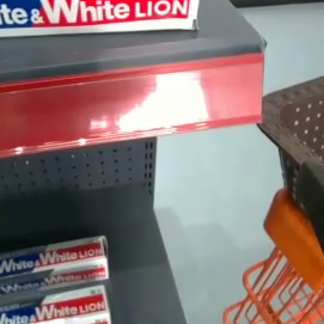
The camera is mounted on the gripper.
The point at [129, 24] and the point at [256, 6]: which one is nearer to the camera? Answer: the point at [129, 24]
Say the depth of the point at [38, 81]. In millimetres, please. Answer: 216 millimetres
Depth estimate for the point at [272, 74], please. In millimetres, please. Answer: 1856 millimetres
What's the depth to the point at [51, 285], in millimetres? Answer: 534 millimetres
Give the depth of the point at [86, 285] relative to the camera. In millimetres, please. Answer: 525 millimetres
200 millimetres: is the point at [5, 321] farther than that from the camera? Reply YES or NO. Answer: YES
